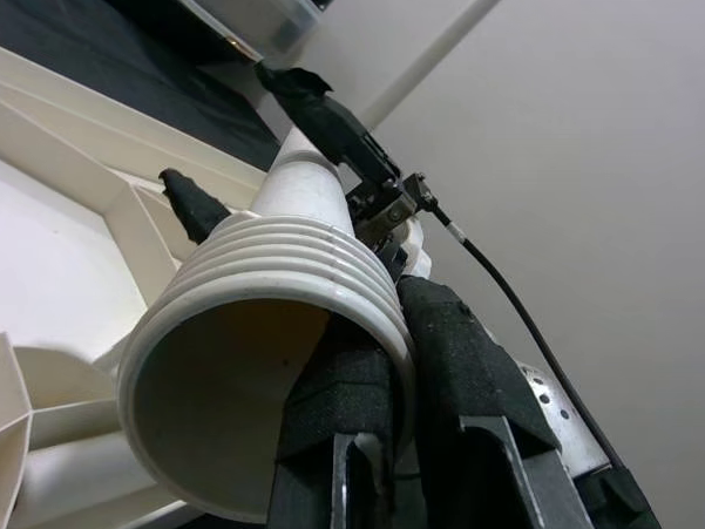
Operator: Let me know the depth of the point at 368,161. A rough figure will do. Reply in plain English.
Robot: The depth of the point at 368,161 is 23cm.
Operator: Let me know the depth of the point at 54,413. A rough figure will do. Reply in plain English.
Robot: The depth of the point at 54,413 is 19cm.
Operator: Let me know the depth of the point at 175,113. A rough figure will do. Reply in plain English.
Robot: The depth of the point at 175,113 is 59cm.
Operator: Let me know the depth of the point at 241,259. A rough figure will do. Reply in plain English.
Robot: The depth of the point at 241,259 is 8cm.
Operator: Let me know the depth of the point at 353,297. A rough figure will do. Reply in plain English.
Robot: The depth of the point at 353,297 is 7cm.
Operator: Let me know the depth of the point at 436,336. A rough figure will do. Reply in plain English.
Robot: The depth of the point at 436,336 is 7cm.
